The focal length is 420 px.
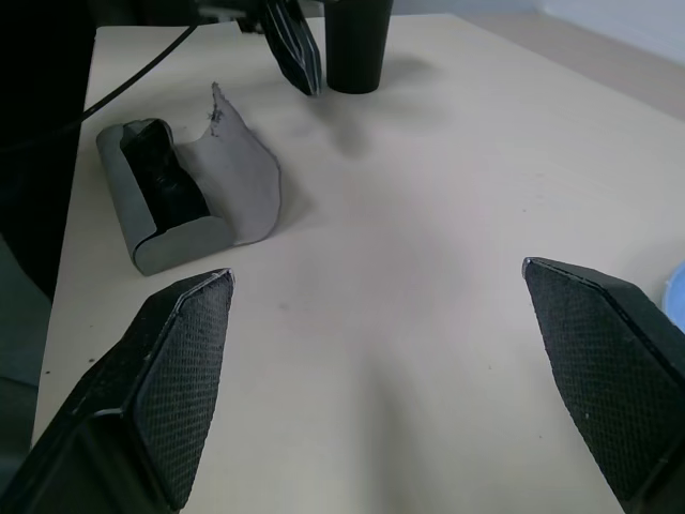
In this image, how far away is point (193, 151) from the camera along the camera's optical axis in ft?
1.14

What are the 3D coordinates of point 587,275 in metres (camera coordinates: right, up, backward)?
(0.048, -0.004, -0.081)

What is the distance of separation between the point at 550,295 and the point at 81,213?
12.10 inches

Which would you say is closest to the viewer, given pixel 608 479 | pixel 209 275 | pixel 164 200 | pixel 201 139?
pixel 608 479

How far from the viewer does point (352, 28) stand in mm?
416

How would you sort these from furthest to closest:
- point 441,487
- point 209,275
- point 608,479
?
point 441,487, point 209,275, point 608,479

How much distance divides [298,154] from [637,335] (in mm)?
317

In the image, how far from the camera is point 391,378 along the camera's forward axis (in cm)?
20.0

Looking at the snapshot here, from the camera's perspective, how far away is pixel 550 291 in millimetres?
90

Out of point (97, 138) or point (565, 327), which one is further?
point (97, 138)

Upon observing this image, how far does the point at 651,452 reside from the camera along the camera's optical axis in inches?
2.40

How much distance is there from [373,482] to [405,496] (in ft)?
0.04

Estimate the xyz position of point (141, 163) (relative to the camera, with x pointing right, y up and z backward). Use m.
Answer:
(-0.137, 0.065, -0.290)

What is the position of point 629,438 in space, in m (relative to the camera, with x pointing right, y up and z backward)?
(0.045, -0.028, -0.065)

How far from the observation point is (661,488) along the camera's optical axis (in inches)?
2.36

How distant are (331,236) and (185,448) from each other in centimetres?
21.5

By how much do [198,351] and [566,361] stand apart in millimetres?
71

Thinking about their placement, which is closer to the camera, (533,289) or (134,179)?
(533,289)

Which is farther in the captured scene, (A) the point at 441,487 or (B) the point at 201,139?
(B) the point at 201,139

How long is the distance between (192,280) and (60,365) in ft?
0.54

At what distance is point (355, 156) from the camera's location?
359 millimetres

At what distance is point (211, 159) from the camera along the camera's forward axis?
0.34m

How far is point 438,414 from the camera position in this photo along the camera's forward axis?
18.6 cm
